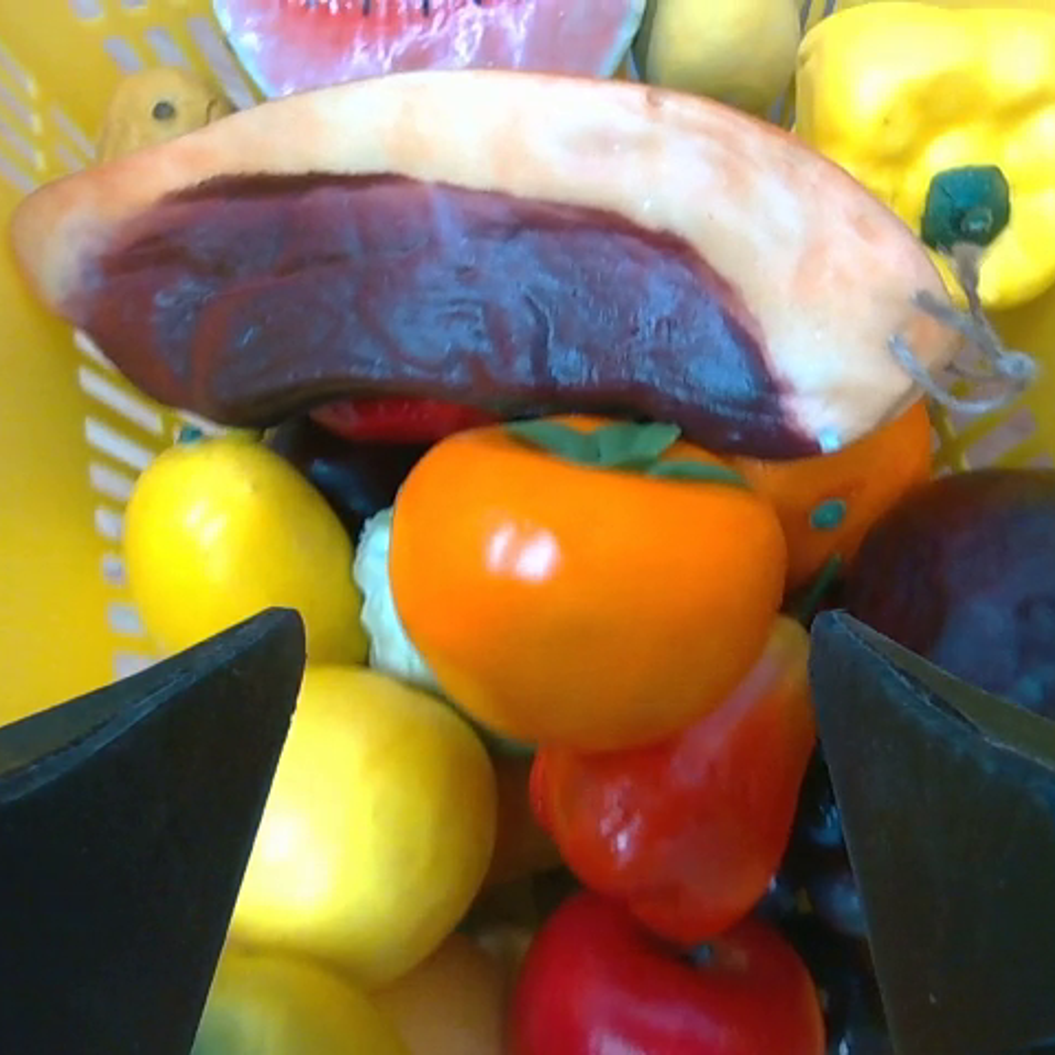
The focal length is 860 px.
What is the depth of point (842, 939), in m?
0.23
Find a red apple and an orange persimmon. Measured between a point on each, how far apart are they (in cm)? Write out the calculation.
Red apple: pixel (607, 987), depth ≈ 20.1 cm
Orange persimmon: pixel (587, 565), depth ≈ 14.6 cm
Difference across the image ≈ 10.3 cm
Depth difference = 20.1 - 14.6 = 5.5 cm
Distance = sqrt(difference across the image^2 + depth difference^2) = sqrt(10.3^2 + 5.5^2) = 11.7 cm
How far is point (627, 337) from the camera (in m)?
0.19
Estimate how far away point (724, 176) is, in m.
0.18
